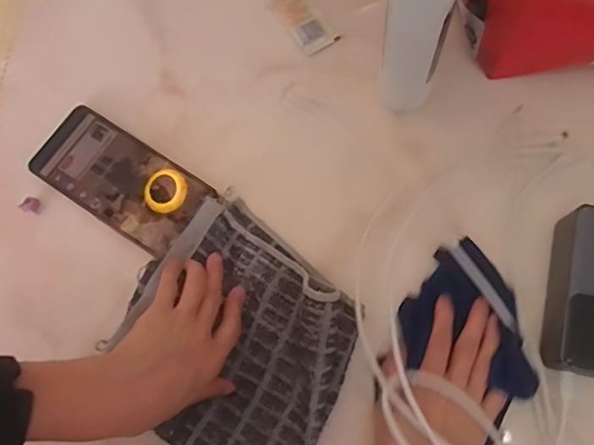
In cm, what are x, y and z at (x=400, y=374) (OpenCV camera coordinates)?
(7.4, 10.8, 35.4)

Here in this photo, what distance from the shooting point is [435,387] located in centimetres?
37.8

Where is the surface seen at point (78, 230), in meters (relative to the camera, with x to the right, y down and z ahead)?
(-0.198, 0.008, 0.486)

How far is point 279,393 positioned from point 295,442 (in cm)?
3.9

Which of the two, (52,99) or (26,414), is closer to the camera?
(26,414)

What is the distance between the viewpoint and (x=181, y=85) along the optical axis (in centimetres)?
51.4

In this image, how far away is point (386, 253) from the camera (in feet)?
1.438

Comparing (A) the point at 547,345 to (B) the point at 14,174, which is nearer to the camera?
(A) the point at 547,345

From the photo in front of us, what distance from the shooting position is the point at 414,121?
467 mm

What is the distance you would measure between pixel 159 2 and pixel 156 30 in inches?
1.30

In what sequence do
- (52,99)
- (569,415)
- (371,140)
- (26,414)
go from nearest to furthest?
1. (26,414)
2. (569,415)
3. (371,140)
4. (52,99)

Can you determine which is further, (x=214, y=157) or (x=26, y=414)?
(x=214, y=157)

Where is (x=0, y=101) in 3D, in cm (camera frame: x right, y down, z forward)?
(-28.3, -11.6, 52.1)

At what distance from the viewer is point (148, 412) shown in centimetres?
33.7

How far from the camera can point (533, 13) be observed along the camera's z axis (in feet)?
1.280

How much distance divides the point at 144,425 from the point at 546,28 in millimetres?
420

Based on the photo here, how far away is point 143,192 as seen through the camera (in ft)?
1.550

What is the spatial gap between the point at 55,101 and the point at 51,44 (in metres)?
0.069

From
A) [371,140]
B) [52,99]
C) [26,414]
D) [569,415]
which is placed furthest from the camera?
[52,99]

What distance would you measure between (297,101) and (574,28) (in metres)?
0.243

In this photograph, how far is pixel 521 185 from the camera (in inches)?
17.30

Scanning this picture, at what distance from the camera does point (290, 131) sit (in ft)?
1.579

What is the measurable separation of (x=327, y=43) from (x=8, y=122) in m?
0.314
